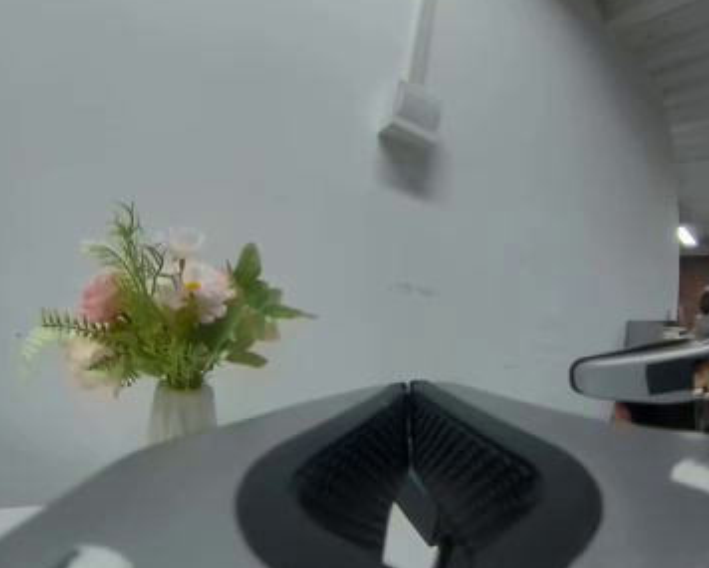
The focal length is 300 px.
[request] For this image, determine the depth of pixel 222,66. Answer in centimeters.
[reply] 32.3 centimeters
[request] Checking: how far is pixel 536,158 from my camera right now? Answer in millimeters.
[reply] 555 millimeters
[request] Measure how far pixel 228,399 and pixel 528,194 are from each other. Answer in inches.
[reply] 25.6 inches
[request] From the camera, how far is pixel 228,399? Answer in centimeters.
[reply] 37.1 centimeters
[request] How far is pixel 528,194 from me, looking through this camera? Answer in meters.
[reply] 0.549 meters
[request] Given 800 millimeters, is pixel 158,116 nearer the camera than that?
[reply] yes
